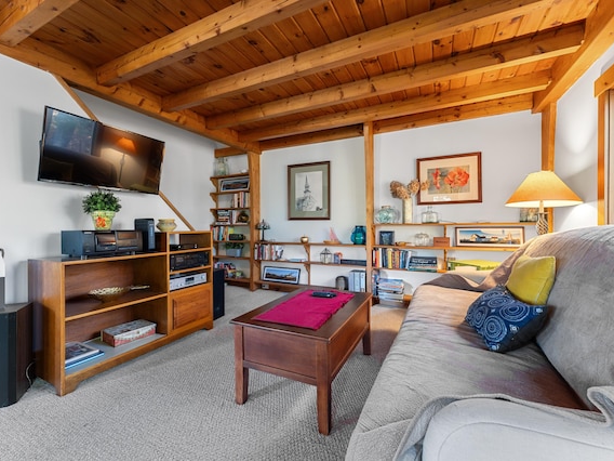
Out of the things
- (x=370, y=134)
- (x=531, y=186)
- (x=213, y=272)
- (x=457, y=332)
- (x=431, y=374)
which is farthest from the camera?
(x=370, y=134)

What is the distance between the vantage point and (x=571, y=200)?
2.21 m

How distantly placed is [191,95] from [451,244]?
3.29 metres

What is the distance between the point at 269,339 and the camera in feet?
4.85

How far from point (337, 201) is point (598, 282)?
3.06 meters

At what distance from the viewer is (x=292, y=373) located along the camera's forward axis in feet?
4.69

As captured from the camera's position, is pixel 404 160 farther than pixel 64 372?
Yes

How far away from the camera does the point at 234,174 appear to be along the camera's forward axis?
4.36 meters

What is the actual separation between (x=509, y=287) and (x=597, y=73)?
178 centimetres

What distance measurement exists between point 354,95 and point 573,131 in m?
1.88

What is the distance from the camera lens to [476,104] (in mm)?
3280

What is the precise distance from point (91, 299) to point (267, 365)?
1666 mm

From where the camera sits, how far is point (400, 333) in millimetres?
1505

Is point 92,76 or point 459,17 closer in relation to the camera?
point 459,17

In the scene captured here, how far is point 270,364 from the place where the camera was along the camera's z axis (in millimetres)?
1481

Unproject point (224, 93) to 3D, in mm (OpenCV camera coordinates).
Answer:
(-794, -1304, 2642)

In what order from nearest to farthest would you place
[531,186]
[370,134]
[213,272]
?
1. [531,186]
2. [213,272]
3. [370,134]

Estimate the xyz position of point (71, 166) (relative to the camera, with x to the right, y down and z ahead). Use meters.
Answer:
(-1.76, -0.48, 2.03)

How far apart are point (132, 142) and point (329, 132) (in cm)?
249

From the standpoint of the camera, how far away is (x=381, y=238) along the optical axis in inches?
146

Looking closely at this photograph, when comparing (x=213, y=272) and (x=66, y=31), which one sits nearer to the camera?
(x=66, y=31)

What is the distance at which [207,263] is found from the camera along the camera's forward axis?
2760 millimetres

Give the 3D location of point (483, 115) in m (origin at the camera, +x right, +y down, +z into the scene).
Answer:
(1.99, -1.31, 3.28)
